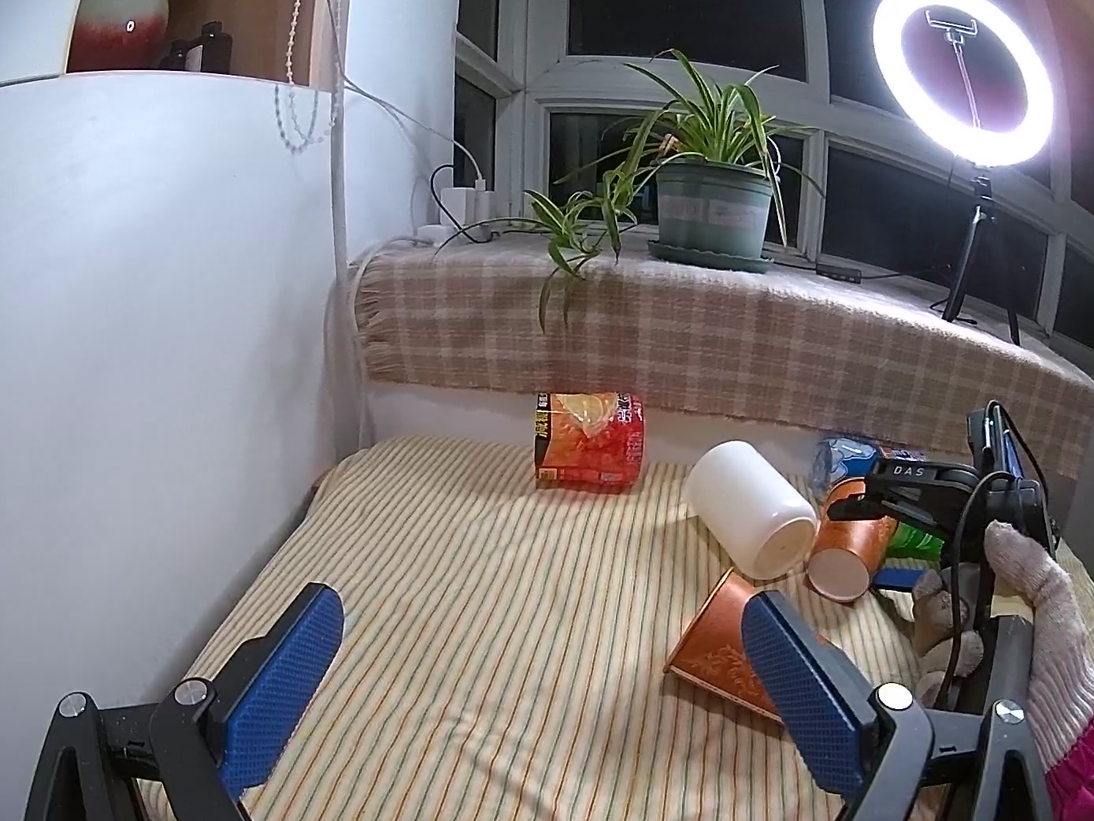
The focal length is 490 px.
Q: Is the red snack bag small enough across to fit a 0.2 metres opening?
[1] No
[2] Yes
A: 2
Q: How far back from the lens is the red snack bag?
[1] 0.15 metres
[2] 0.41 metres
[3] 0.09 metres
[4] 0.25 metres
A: 2
